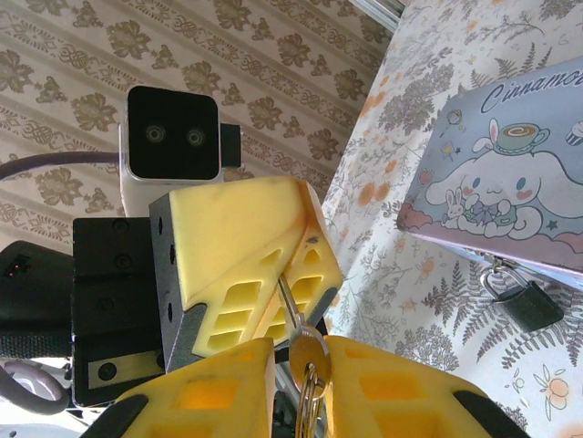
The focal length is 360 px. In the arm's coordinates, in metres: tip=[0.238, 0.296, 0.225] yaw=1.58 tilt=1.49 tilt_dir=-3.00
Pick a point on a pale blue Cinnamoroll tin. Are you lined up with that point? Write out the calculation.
Pale blue Cinnamoroll tin: pixel (491, 182)
Where the gripper would land if lowered vertically: right of the picture
Gap right in the picture: about 0.040 m, after correcting for the viewing angle (in raw pixels, the point is left of the landing spot)
Gap up in the picture: about 0.149 m
Picture right, in the arm's axes = (cos(yaw), sin(yaw)) = (cos(1.58), sin(1.58)) = (-0.009, 1.000)
Picture up, in the arm's axes = (-sin(yaw), cos(yaw)) = (-1.000, -0.009)
Move = gap right * picture right + gap up * picture up = 0.040 * (-0.009, 1.000) + 0.149 * (-1.000, -0.009) = (-0.149, 0.039) m
New position = tip + move = (0.238, 0.296) + (-0.149, 0.039) = (0.089, 0.335) m
Length of the move = sqrt((-0.149)^2 + 0.039^2) = 0.154 m
Lined up (within 0.02 m)? 0.154 >= 0.02, so no
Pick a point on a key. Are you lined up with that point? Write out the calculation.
Key: pixel (311, 350)
Where the gripper would land if lowered vertically: right of the picture
Gap right in the picture: about 0.009 m, after correcting for the viewing angle (in raw pixels, the point is left of the landing spot)
Gap up in the picture: about -0.006 m
Picture right, in the arm's axes = (cos(yaw), sin(yaw)) = (cos(1.58), sin(1.58)) = (-0.009, 1.000)
Picture up, in the arm's axes = (-sin(yaw), cos(yaw)) = (-1.000, -0.009)
Move = gap right * picture right + gap up * picture up = 0.009 * (-0.009, 1.000) + (-0.006) * (-1.000, -0.009) = (0.006, 0.009) m
New position = tip + move = (0.238, 0.296) + (0.006, 0.009) = (0.244, 0.305) m
Length of the move = sqrt(0.006^2 + 0.009^2) = 0.011 m
Lined up (within 0.02 m)? 0.011 < 0.02, so yes
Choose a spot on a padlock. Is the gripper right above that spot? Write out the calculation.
Padlock: pixel (533, 307)
Where the gripper would land if lowered vertically: right of the picture
Gap right in the picture: about -0.005 m
Gap up in the picture: about 0.100 m
Picture right, in the arm's axes = (cos(yaw), sin(yaw)) = (cos(1.58), sin(1.58)) = (-0.009, 1.000)
Picture up, in the arm's axes = (-sin(yaw), cos(yaw)) = (-1.000, -0.009)
Move = gap right * picture right + gap up * picture up = -0.005 * (-0.009, 1.000) + 0.100 * (-1.000, -0.009) = (-0.100, -0.006) m
New position = tip + move = (0.238, 0.296) + (-0.100, -0.006) = (0.138, 0.290) m
Length of the move = sqrt((-0.100)^2 + (-0.006)^2) = 0.100 m
Lined up (within 0.02 m)? 0.100 >= 0.02, so no
